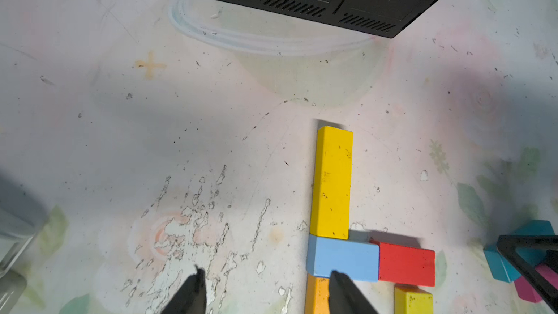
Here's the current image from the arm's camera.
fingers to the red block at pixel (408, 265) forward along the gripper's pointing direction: 8.1 cm
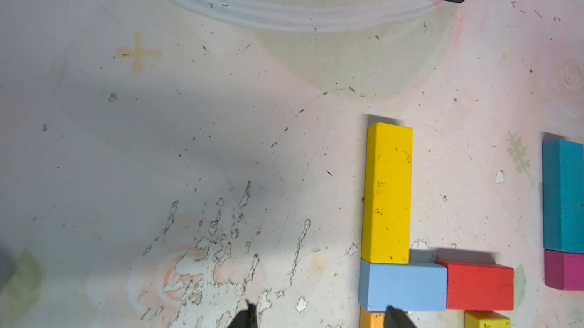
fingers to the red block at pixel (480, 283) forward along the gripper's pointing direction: 6.9 cm
